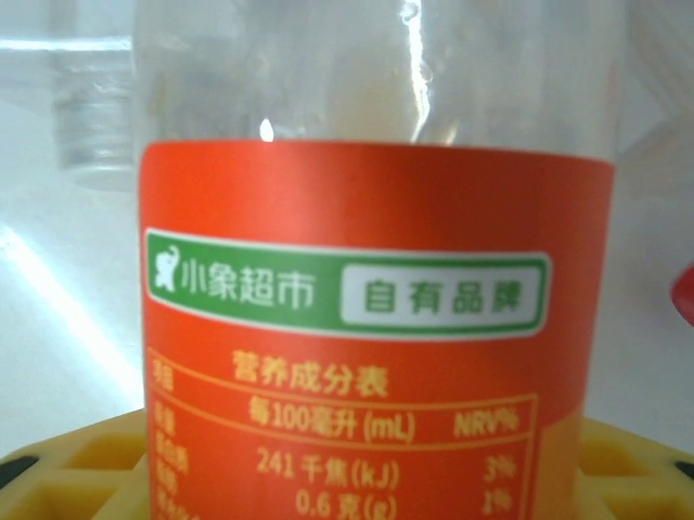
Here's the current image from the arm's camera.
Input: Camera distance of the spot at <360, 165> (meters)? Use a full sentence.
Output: The spot at <360, 165> sits 0.038 m from the camera.
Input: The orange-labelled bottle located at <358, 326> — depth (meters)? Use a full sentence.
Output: From the lens, the orange-labelled bottle located at <358, 326> is about 0.040 m away.
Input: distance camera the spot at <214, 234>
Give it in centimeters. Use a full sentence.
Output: From the viewpoint of this photo, the spot at <214, 234> is 4.3 cm away.
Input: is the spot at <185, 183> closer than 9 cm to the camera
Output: yes
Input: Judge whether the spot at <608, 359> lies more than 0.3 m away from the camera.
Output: no
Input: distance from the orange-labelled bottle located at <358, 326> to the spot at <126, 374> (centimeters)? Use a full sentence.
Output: The orange-labelled bottle located at <358, 326> and the spot at <126, 374> are 13.9 cm apart.
